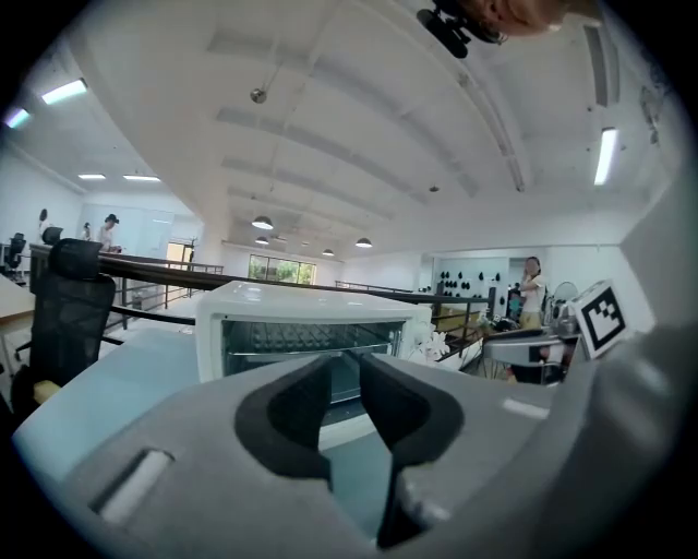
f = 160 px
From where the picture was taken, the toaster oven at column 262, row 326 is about 0.403 meters away.
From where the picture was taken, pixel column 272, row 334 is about 0.415 meters away.
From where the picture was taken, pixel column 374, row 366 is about 0.091 meters away.
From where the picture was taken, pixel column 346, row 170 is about 3.250 meters away.
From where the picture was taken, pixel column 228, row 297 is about 0.173 meters away.
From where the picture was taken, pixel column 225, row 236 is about 4.537 meters away.
